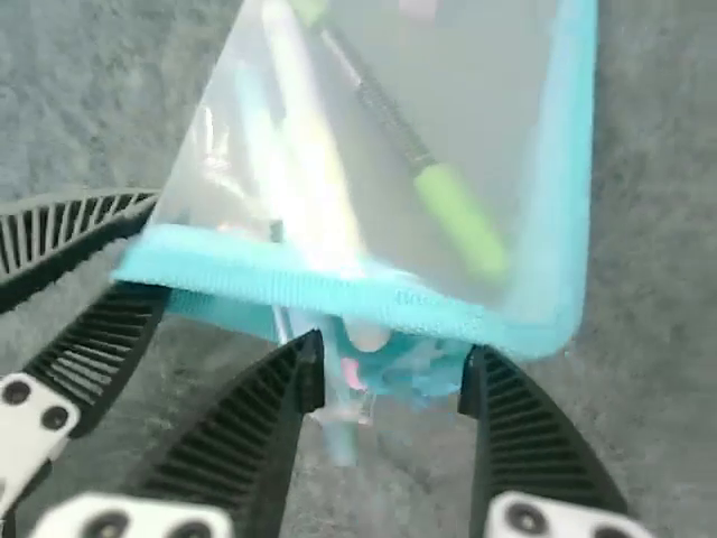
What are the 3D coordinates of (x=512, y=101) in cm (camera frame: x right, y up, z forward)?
(6.8, 8.0, 24.1)

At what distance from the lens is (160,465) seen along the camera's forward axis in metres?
0.080

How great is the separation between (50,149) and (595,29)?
0.262 m

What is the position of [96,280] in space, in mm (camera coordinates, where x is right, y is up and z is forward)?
(-129, -5, 241)

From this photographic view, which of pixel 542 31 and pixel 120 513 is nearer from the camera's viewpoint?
pixel 120 513

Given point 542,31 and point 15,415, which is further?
point 542,31

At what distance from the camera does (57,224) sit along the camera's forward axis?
0.455 ft

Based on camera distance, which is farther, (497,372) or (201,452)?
(497,372)

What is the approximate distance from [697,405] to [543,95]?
0.588 ft

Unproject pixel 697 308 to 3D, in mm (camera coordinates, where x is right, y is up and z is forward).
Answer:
(169, -20, 261)

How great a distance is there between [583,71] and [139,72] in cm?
20.6

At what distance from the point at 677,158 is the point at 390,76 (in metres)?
0.148

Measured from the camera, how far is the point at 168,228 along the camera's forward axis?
0.153 meters

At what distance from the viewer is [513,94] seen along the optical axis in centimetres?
24.1

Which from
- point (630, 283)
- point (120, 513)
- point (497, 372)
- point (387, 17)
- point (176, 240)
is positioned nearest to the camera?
point (120, 513)

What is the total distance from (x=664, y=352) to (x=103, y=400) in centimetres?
25.7

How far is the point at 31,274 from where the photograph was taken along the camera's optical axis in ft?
0.449

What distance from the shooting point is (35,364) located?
12.7 cm

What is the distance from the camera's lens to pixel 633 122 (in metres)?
0.249

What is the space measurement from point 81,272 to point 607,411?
27.1cm

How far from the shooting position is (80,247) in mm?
145

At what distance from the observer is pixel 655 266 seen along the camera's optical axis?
257 millimetres

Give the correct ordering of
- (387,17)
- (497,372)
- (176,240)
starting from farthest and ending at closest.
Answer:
(387,17) → (176,240) → (497,372)
